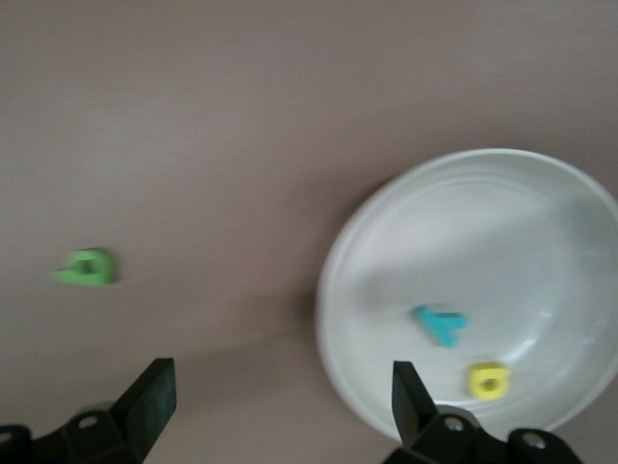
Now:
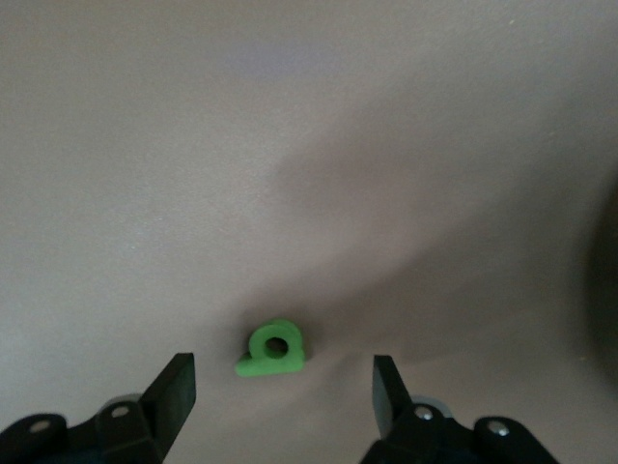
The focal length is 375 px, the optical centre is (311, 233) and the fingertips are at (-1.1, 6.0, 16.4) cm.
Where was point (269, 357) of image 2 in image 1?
[80, 273]
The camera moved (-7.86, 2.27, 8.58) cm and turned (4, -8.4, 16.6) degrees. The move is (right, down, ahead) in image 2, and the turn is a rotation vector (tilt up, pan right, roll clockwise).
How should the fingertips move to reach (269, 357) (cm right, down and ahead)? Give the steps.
Match in image 1: (80, 273)
Lens distortion: small
Without the rotation = (80, 273) rotated by (-4, 8.4, -16.6) degrees = (169, 349)
Disparity in x = 169 − 269 = -100 px
Pixels from centre = 169 − 311 = -142 px
Depth = (focal length × move right − pixels from centre × move ahead) ÷ disparity = (375 × (-7.86) − (-142) × 8.58) ÷ (-100) = (-2947.5 − (-1218.36)) ÷ (-100) = -1729.14 ÷ (-100) = 17.3 cm
Right of the camera = (x − centre x) × depth ÷ focal length = (269 − 311) × 17.3 ÷ 375 = -1.9 cm
Down from the camera = (y − centre y) × depth ÷ focal length = (357 − 233) × 17.3 ÷ 375 = 5.7 cm
From the fingertips = (right, down, depth) − fingertips = (-1.9, 5.7, 17.3) − (-1.1, 6.0, 16.4) = (-0.8, -0.3, 0.9) cm
Between the fingers? maybe
